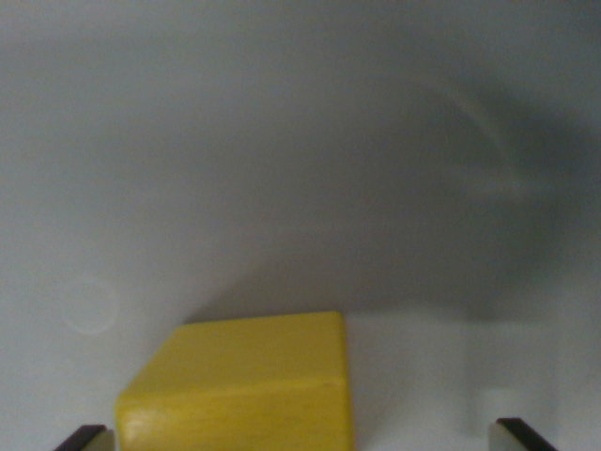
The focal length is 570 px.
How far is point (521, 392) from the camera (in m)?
0.15
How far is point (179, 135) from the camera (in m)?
0.14
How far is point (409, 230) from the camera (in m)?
0.14
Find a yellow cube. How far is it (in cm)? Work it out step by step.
Location: (257, 384)
Endpoints: (119, 396), (348, 380)
Apparent span = √((348 − 119)² + (396 − 380)²) = 230 px
True span ≈ 4.3 cm
Depth = focal length × true span / apparent span = 570 × 4.3 / 230 = 10.7 cm
